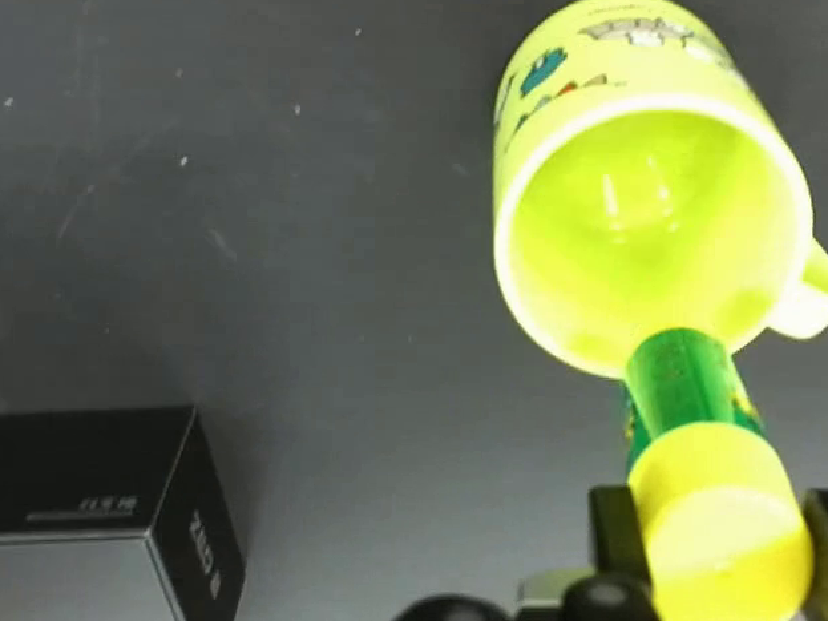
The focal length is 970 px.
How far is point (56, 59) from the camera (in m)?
0.320
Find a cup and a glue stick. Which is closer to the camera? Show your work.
Cup: pixel (612, 75), depth ≈ 25.5 cm
Glue stick: pixel (685, 379), depth ≈ 19.5 cm
Compare the depths: 19.5 < 25.5
Closer to the camera: glue stick
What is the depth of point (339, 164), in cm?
34.9
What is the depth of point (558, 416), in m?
0.429
